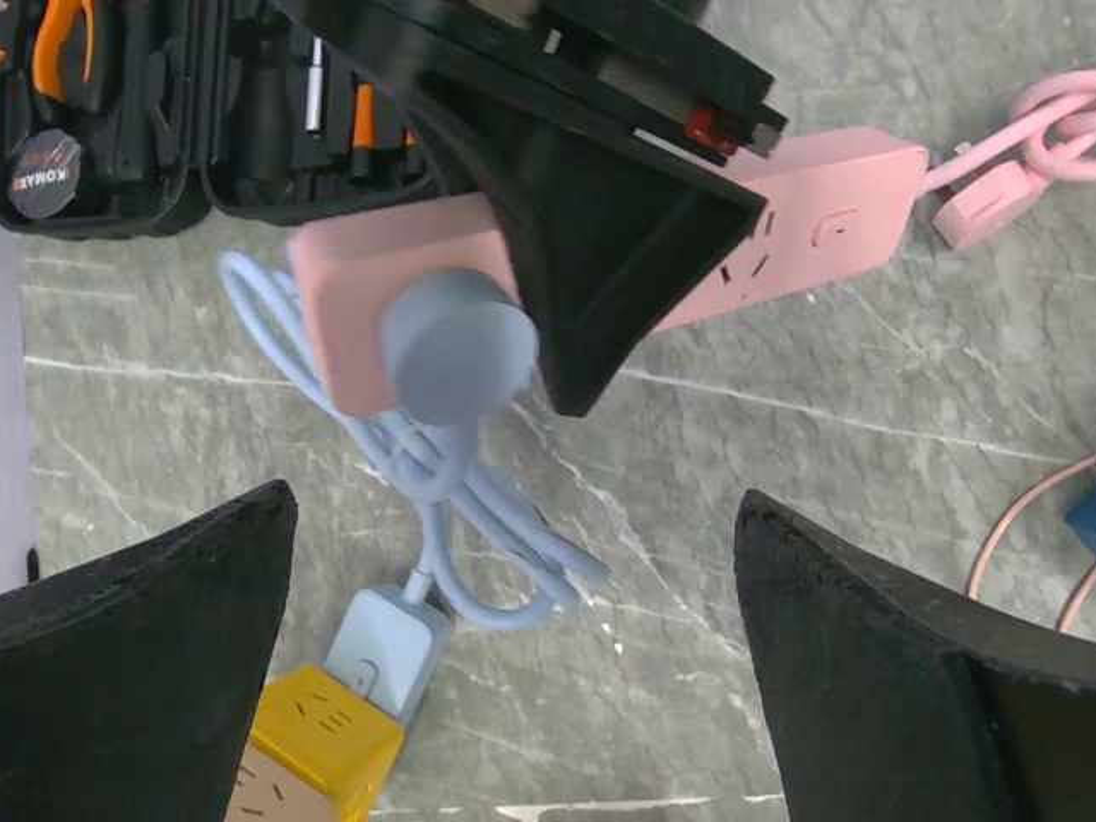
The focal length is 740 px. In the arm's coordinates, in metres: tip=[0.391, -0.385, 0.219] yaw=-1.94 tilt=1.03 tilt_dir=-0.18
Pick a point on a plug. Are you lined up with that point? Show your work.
Plug: pixel (456, 339)
Spot straight below the gripper: (666, 501)
Gap right in the image ≈ -0.017 m
Gap up in the image ≈ 0.036 m
Image right, in the arm's axes = (cos(yaw), sin(yaw)) = (cos(-1.94), sin(-1.94)) = (-0.361, -0.933)
Image up, in the arm's axes = (-sin(yaw), cos(yaw)) = (0.933, -0.361)
Move = gap right × image right + gap up × image up = -0.017 × (-0.361, -0.933) + 0.036 × (0.933, -0.361) = (0.040, 0.003) m
Target = tip + move = (0.391, -0.385) + (0.040, 0.003) = (0.431, -0.382) m
Length of the move = √(0.040² + 0.003²) = 0.040 m
Lined up (within 0.02 m)? 0.040 ≥ 0.02, so no
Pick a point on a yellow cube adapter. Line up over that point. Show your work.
Yellow cube adapter: pixel (309, 771)
Spot straight below the gripper: (666, 501)
Gap right in the image ≈ -0.120 m
Gap up in the image ≈ -0.102 m
Image right, in the arm's axes = (cos(yaw), sin(yaw)) = (cos(-1.94), sin(-1.94)) = (-0.361, -0.933)
Image up, in the arm's axes = (-sin(yaw), cos(yaw)) = (0.933, -0.361)
Move = gap right × image right + gap up × image up = -0.120 × (-0.361, -0.933) + (-0.102) × (0.933, -0.361) = (-0.052, 0.149) m
Target = tip + move = (0.391, -0.385) + (-0.052, 0.149) = (0.339, -0.236) m
Length of the move = √((-0.052)² + 0.149²) = 0.158 m
Lined up to begin with (within 0.02 m)? 0.158 ≥ 0.02, so no
